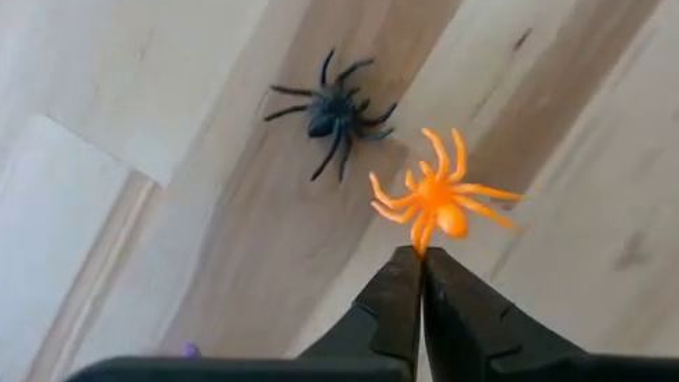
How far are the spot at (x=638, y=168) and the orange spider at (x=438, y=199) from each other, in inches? 2.3
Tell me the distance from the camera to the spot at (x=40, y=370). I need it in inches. 5.9
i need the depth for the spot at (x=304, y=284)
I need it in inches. 5.3
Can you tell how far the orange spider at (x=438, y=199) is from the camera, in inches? 4.6
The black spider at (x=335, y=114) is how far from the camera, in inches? 4.9
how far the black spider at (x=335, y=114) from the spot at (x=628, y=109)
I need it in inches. 3.1
